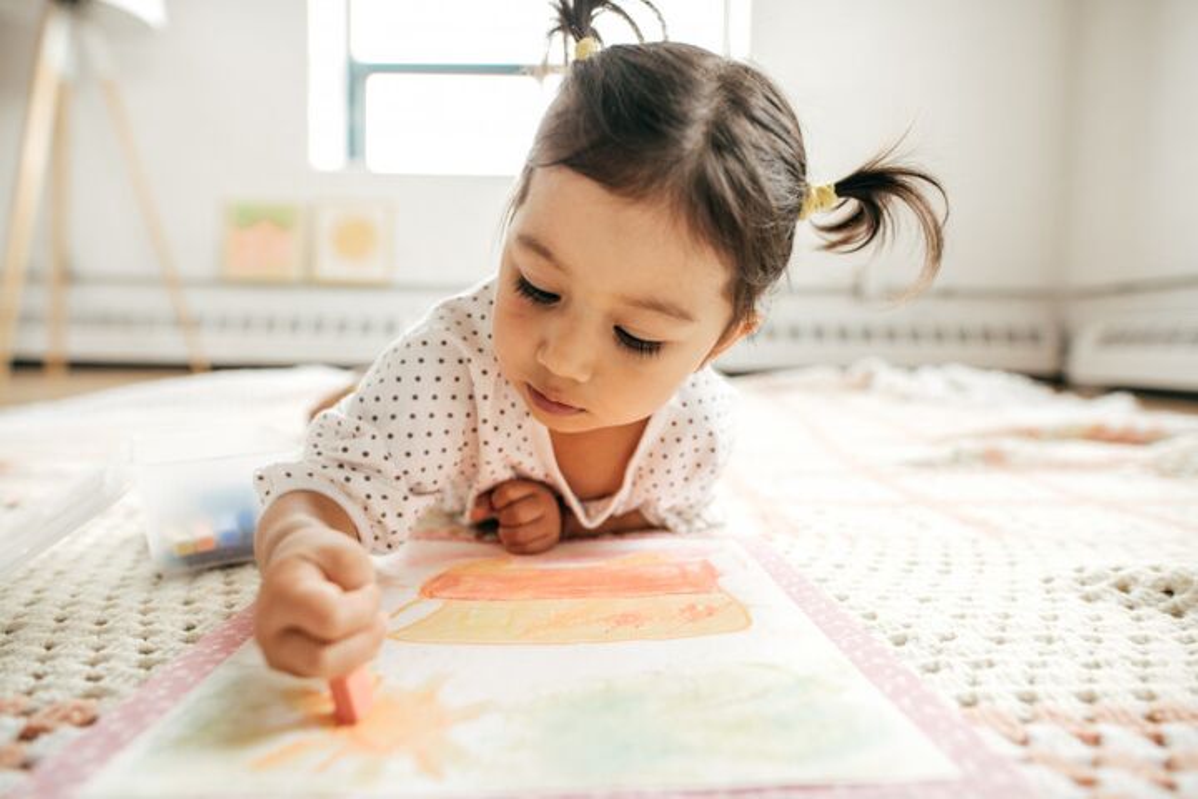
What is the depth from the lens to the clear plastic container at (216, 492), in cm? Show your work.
Opposite edges: (134, 453), (298, 453)
Actual span parallel to the image plane ≈ 11.9 cm
Apparent span = 298 - 134 = 164 px
Focal length ≈ 840 px
Distance = focal length × actual span / apparent span = 840 × 11.9 / 164 = 61.0 cm
